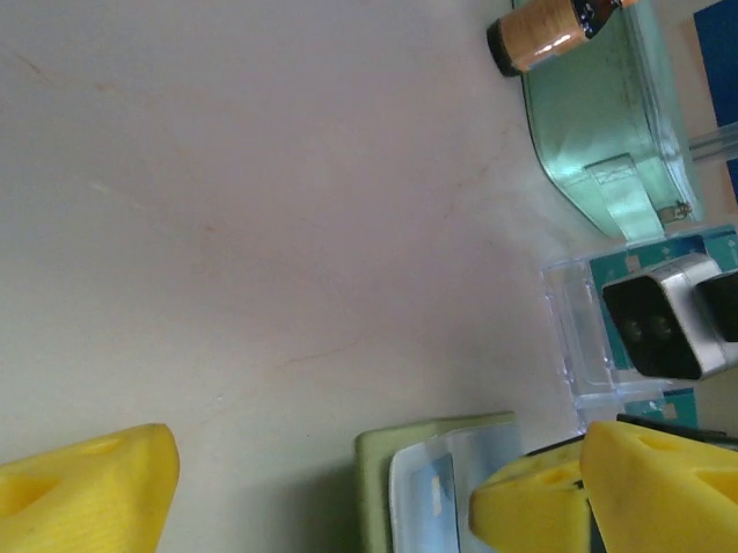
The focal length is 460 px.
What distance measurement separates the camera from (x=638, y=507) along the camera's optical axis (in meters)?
0.074

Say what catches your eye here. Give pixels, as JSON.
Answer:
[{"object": "clear tray", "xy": [572, 335]}]

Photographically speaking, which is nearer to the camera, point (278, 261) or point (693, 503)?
point (693, 503)

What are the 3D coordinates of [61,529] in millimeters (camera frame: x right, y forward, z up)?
(-43, 63, -35)

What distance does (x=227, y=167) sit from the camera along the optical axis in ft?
0.437

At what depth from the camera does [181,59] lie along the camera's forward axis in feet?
0.420

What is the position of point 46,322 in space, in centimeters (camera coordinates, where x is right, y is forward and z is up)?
(-6.5, 9.1, -0.9)

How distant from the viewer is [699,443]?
7.8 cm

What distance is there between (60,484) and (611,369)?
0.343 meters

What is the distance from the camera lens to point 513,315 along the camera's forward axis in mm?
269

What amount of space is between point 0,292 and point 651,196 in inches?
17.49

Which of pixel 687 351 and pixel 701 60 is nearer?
pixel 687 351

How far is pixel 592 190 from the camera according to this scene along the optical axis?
1.277 ft

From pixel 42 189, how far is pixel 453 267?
171 mm

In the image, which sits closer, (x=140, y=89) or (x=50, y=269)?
(x=50, y=269)

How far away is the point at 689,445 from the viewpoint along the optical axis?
0.077 metres

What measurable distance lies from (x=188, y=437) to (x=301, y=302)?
5.2 cm

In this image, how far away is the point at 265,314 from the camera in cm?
13.3
